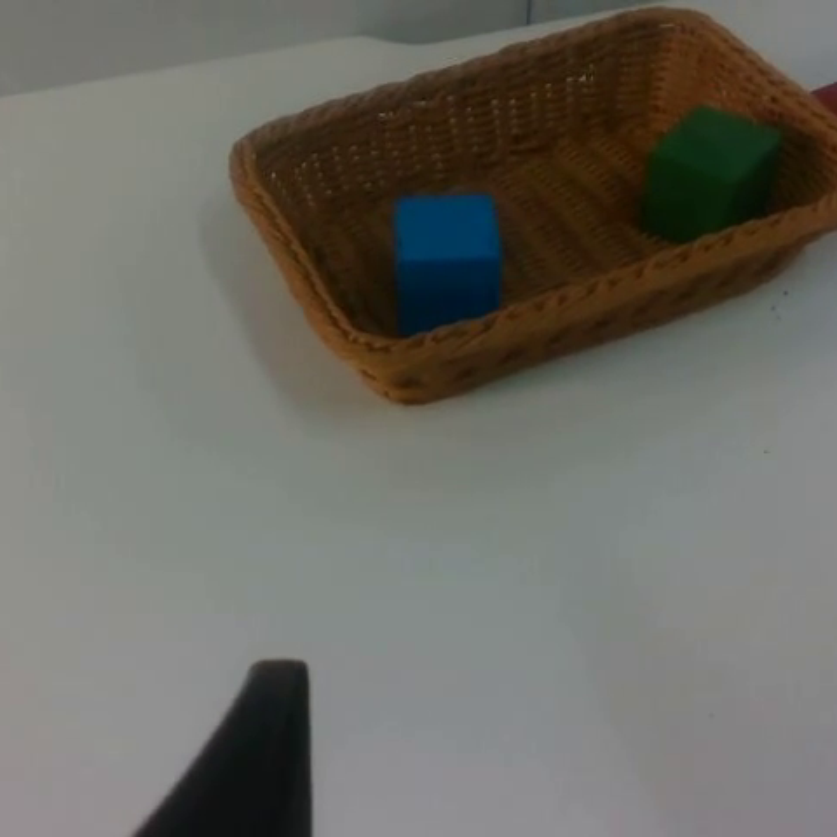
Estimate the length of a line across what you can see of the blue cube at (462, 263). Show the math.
True size ≈ 4.9 cm
Endpoints: (397, 266), (501, 262)
Size in pixels = √((501 - 397)² + (266 - 262)²) = 104 px
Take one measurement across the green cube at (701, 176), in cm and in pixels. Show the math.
True size ≈ 6.8 cm
Endpoints: (650, 164), (770, 194)
Size in pixels = √((770 - 650)² + (194 - 164)²) = 124 px
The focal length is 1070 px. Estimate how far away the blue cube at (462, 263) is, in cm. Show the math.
Distance = focal length · true size / size in pixels = 1070 · 4.9 / 104 = 50.4 cm
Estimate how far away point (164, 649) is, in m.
0.445
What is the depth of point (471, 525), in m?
0.477
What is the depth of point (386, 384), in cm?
50.3
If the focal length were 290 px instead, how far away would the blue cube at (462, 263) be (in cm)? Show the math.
Distance = focal length · true size / size in pixels = 290 · 4.9 / 104 = 13.7 cm
